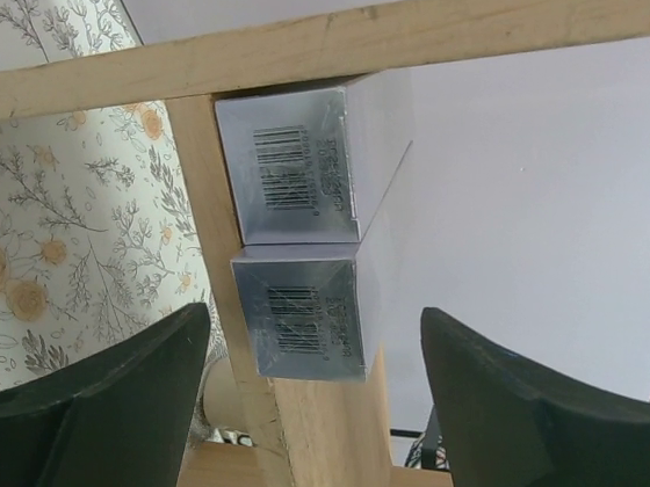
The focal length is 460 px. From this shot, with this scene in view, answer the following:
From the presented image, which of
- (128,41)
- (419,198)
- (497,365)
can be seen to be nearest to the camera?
(497,365)

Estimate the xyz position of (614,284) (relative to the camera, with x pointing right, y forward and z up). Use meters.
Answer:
(0.345, 0.541, -0.049)

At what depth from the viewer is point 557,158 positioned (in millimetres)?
455

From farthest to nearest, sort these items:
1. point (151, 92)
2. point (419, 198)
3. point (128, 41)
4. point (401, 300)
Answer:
point (401, 300) > point (419, 198) > point (128, 41) > point (151, 92)

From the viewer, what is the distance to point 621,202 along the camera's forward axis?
46.9 cm

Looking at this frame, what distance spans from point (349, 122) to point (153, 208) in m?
0.351

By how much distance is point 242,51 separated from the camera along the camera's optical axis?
0.118 m

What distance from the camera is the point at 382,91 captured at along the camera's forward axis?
17.0cm

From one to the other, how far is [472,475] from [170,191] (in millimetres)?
412

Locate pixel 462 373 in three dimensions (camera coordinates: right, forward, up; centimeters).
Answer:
(3.2, 10.5, -3.0)

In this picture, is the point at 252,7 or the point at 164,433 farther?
the point at 252,7

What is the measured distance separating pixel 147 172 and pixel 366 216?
0.337 meters

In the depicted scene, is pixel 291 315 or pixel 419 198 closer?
pixel 291 315

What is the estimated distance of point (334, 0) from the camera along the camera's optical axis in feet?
1.313

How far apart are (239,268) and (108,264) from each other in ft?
0.911

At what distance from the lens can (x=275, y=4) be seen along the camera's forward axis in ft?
1.346

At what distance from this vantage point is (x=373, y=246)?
149 mm

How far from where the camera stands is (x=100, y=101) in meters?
0.133

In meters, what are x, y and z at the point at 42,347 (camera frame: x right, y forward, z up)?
(-0.197, 0.309, -0.072)

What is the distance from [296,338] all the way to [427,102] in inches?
14.32

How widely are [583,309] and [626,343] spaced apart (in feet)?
0.301

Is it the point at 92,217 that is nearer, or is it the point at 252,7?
the point at 92,217

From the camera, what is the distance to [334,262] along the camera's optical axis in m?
0.129
